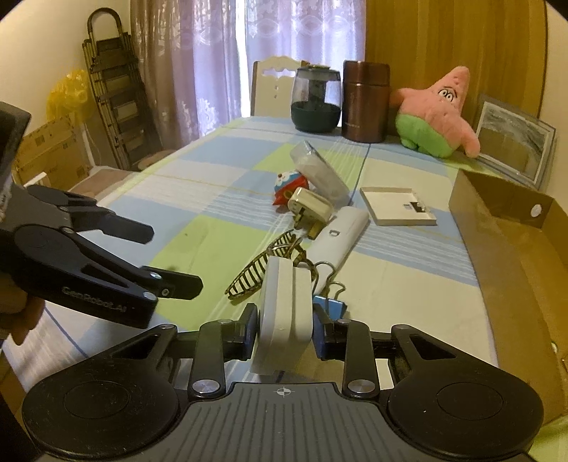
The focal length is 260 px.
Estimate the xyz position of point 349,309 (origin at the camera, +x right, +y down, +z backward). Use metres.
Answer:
(0.055, 0.053, -0.214)

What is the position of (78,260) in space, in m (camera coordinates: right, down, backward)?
(-0.101, 0.007, -0.102)

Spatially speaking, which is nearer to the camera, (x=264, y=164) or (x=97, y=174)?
(x=264, y=164)

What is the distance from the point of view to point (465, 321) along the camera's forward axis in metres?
0.191

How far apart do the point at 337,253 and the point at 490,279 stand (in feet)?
0.529

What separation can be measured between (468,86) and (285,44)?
1.156 meters

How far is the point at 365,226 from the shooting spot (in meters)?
0.304

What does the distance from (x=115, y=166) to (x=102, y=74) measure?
0.752m

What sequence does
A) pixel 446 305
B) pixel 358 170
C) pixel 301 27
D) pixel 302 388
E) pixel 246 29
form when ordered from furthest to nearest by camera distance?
pixel 246 29, pixel 301 27, pixel 358 170, pixel 446 305, pixel 302 388

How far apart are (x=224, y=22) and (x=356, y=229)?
1664 millimetres

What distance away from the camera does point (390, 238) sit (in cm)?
28.5

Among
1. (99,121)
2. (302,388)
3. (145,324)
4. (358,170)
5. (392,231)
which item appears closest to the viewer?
(302,388)

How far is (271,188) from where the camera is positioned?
1.237 feet

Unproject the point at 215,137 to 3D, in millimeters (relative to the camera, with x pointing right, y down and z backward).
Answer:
(-159, -255, -572)

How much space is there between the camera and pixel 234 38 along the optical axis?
1.224 m

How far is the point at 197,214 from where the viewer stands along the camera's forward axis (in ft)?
1.071

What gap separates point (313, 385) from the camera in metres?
0.059

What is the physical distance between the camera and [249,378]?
15.7 cm

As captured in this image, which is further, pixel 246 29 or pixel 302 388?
pixel 246 29

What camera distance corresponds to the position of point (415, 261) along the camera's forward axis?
0.841 ft

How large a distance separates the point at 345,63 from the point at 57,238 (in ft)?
1.971

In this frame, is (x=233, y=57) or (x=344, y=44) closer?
(x=344, y=44)

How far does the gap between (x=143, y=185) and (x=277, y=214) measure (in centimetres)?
24.7
